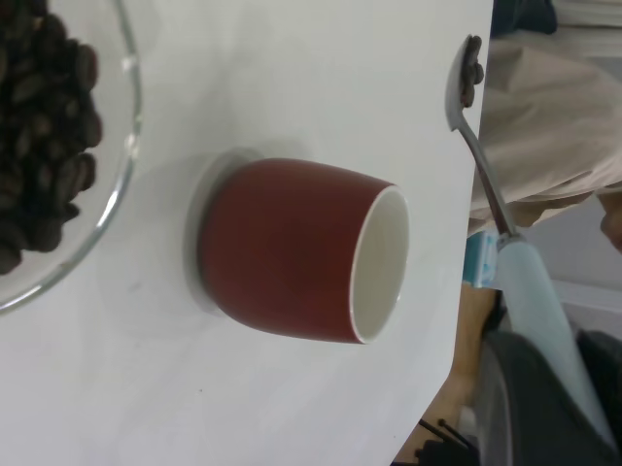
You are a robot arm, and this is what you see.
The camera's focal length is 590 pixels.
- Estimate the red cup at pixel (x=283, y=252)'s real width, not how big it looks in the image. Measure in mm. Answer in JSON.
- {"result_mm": 116}
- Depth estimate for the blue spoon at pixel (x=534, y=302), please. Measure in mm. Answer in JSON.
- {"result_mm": 120}
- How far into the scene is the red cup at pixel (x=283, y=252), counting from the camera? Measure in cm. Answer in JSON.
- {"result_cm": 27.8}
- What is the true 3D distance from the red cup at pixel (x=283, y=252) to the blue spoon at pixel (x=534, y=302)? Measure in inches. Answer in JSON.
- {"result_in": 6.6}
